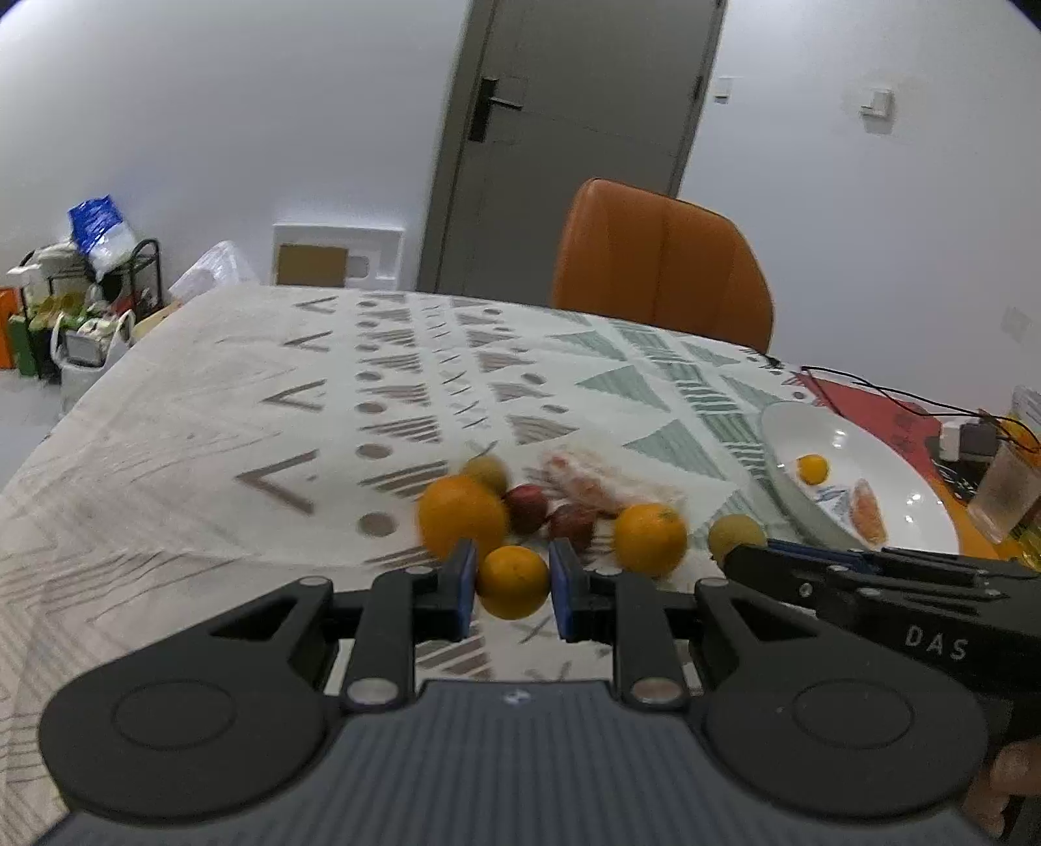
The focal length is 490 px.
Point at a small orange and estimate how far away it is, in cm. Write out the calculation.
Pixel: (513, 581)
Edge pixels: (513, 545), (513, 620)
Apparent span = 620 - 545 = 75 px
Real span: about 2.1 cm
Distance from the camera = focal length * real span / apparent span = 490 * 2.1 / 75 = 13.7 cm
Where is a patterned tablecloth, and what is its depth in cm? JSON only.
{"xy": [196, 417], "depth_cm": 25.0}
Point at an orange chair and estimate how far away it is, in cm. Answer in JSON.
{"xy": [664, 261], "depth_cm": 80.1}
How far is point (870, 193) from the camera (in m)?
0.797
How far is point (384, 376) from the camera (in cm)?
33.3
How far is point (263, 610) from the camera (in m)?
0.080
